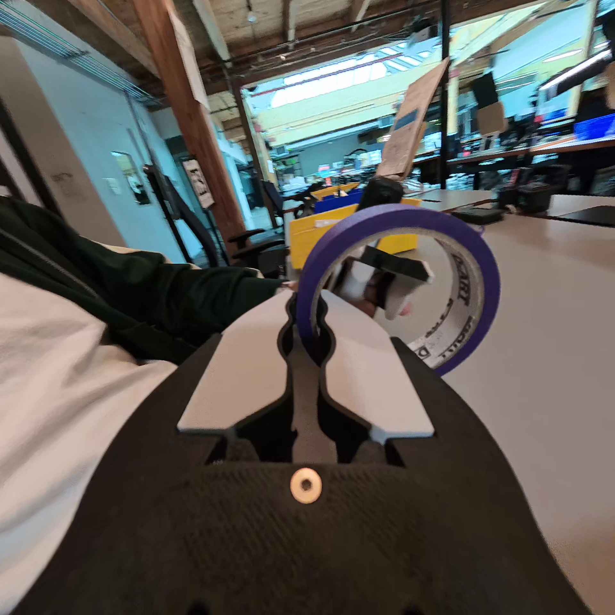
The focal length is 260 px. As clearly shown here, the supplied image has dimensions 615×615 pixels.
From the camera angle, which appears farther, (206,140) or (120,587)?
(206,140)

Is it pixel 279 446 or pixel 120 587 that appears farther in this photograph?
pixel 279 446

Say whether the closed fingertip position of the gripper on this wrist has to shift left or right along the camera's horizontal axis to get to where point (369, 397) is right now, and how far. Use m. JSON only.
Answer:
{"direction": "right", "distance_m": 0.018}

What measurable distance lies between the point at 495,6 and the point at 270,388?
7922 millimetres

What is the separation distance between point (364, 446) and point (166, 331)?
1.168ft

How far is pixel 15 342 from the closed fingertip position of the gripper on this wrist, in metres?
0.257

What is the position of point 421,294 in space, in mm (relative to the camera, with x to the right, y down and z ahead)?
(176, -20, 400)

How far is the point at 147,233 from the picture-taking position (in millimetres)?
4164

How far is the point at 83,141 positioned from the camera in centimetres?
326.7

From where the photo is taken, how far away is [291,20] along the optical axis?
13.480 ft

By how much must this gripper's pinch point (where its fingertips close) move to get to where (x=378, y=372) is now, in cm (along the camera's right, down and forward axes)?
(2.3, 2.8, -6.4)

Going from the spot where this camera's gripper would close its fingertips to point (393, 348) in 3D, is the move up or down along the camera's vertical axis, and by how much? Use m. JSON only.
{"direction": "down", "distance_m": 0.021}

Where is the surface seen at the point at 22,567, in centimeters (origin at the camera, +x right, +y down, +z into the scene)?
(-16.9, 15.5, 15.3)

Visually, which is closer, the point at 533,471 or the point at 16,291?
the point at 533,471

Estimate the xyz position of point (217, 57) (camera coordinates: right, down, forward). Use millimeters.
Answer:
(-1665, -4594, 4748)

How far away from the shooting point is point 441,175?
1548mm

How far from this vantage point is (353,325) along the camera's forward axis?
0.335 ft

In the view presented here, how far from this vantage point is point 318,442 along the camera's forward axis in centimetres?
22.1

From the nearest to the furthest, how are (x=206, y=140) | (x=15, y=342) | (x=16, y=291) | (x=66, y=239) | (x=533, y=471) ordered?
(x=533, y=471), (x=15, y=342), (x=16, y=291), (x=66, y=239), (x=206, y=140)

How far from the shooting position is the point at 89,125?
343.4 centimetres

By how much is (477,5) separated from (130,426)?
7846 millimetres

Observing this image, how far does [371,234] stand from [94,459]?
25.1 centimetres

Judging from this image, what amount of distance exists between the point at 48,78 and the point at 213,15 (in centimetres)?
230.9

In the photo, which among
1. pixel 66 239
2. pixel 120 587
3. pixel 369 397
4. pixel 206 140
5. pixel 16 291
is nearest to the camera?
pixel 120 587

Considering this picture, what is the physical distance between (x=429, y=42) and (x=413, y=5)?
2.075 feet

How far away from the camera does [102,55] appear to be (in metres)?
3.796

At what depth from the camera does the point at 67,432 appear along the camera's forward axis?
198mm
